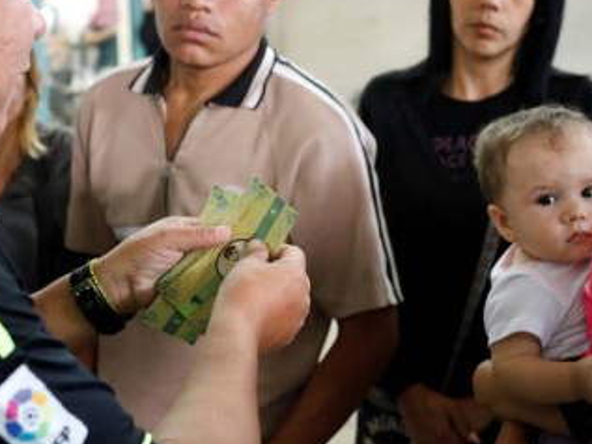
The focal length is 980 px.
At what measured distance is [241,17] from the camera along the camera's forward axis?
2.04 m

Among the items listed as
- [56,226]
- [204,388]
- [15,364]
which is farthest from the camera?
[56,226]

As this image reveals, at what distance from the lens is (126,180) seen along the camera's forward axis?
6.73 feet

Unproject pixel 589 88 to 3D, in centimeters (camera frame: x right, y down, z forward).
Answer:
(68, -31, 228)

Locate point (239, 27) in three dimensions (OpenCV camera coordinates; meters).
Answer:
(-0.12, -0.40, 2.03)

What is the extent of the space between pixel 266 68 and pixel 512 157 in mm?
554

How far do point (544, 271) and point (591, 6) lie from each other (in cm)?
1118

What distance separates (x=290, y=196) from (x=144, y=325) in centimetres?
40

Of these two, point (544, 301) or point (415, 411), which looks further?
point (415, 411)

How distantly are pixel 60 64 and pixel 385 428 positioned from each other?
5.97m

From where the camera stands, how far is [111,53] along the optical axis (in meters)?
8.46

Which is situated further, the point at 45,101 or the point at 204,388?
the point at 45,101

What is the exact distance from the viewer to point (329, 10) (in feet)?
42.0

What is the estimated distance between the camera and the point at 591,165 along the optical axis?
5.91 ft

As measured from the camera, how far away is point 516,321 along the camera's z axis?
172 centimetres

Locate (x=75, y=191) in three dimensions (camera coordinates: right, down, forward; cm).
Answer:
(-49, -7, 217)

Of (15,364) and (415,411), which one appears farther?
(415,411)

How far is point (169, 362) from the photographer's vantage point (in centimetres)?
197

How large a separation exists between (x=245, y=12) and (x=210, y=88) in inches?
6.9

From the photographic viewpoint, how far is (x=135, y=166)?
2.04m

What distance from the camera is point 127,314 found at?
1689 millimetres

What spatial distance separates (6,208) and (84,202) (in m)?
0.58

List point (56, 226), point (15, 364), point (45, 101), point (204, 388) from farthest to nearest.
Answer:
point (45, 101), point (56, 226), point (204, 388), point (15, 364)
